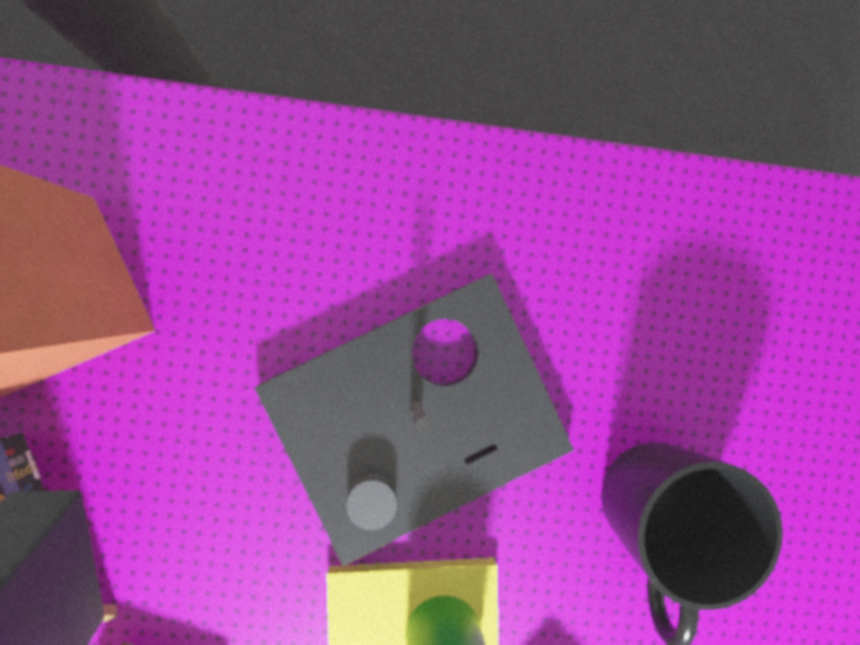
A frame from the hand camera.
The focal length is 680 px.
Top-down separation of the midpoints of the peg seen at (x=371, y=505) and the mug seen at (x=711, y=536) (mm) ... 166
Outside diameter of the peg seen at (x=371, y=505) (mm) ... 26
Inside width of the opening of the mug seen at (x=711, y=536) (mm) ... 68
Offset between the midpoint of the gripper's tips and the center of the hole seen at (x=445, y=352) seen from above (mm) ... 23
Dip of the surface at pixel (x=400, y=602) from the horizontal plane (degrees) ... 0
